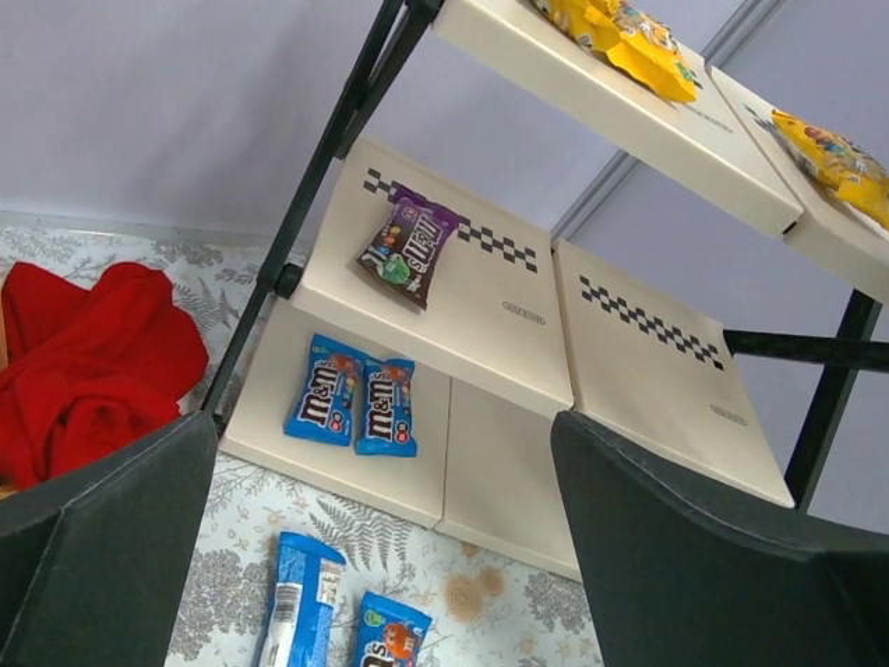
Question: Which image direction, right or left, takes a centred tool away from the yellow candy bag seen at (838, 163)?
A: left B: right
Answer: A

Question: To move the yellow candy bag seen at (838, 163) away from the middle of the image, do I slide it left or right?
A: left B: right
Answer: B

